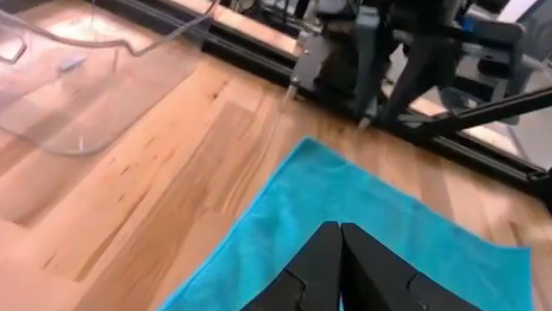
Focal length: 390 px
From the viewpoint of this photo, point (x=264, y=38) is 60.9 cm away.
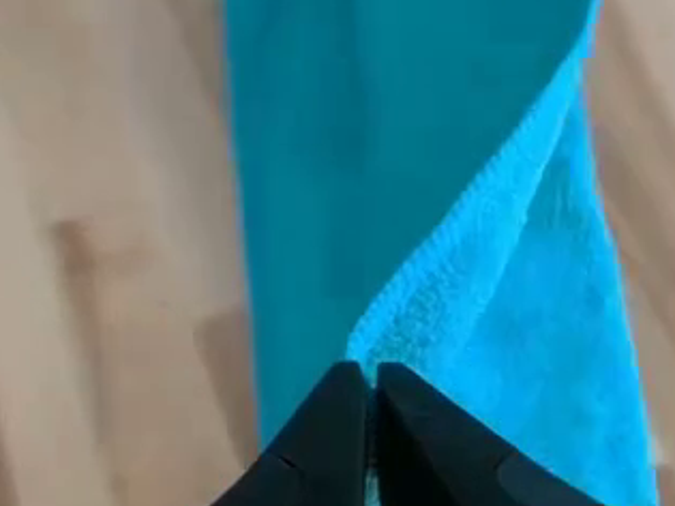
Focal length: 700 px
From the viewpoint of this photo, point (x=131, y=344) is 26.0 cm away.
